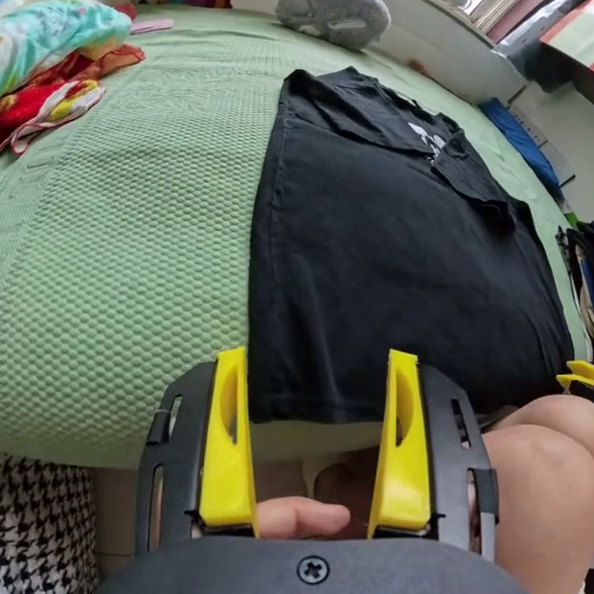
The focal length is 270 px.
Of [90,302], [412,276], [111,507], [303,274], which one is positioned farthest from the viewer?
[111,507]

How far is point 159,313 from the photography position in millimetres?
168

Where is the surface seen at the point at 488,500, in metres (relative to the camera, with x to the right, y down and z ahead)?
(0.055, 0.054, 0.049)

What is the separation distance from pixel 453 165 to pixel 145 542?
0.57 m

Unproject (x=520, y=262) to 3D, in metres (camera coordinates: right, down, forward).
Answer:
(0.377, -0.085, 0.371)

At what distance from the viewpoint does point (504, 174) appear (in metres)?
0.57

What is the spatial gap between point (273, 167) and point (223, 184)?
0.05m

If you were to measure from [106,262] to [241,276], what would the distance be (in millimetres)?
103

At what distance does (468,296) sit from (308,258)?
0.621ft

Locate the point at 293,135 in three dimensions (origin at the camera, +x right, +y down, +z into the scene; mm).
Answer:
(-6, -178, 275)

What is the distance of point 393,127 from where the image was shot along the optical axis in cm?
38.9

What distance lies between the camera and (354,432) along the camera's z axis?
19.7 centimetres

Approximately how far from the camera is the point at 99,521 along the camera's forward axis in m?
0.34

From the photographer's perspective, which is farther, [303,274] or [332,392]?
[303,274]

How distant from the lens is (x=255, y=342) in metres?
0.18

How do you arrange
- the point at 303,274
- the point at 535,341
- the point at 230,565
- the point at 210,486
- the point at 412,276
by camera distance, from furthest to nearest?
the point at 535,341
the point at 412,276
the point at 303,274
the point at 210,486
the point at 230,565

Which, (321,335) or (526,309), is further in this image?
(526,309)

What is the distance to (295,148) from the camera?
0.27 meters

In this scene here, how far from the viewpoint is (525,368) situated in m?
0.27

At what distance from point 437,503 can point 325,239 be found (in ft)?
0.69

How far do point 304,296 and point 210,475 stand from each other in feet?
0.50

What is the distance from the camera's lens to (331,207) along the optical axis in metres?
0.25

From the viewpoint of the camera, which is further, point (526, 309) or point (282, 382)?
point (526, 309)
